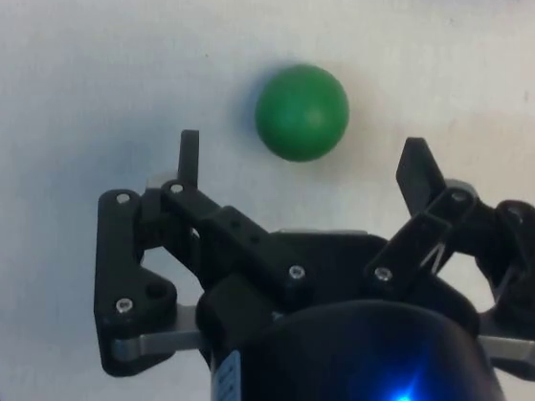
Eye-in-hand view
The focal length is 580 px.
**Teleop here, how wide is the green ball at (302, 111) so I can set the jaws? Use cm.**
Close to 4.2 cm.

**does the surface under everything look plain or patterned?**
plain, no bold pattern

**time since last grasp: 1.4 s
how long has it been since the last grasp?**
1.4 s

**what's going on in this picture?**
a black robot gripper with open fingers is over a pale surface, with a green ball just ahead between its fingertips.

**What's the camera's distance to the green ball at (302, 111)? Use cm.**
The depth is 25.5 cm.

